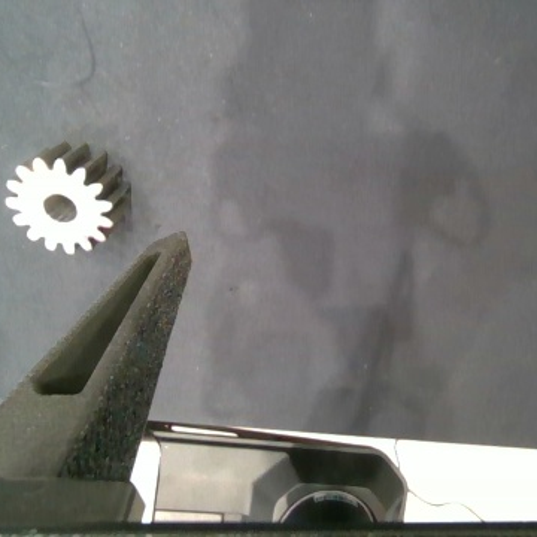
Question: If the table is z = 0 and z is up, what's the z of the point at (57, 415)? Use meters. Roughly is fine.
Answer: Approx. 0.21 m.

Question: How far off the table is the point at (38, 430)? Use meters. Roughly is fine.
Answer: Approx. 0.21 m.

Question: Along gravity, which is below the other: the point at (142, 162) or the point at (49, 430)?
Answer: The point at (142, 162).

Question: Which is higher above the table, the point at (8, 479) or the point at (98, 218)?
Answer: The point at (8, 479).

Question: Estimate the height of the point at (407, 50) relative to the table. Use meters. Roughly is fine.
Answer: Approx. 0.00 m.

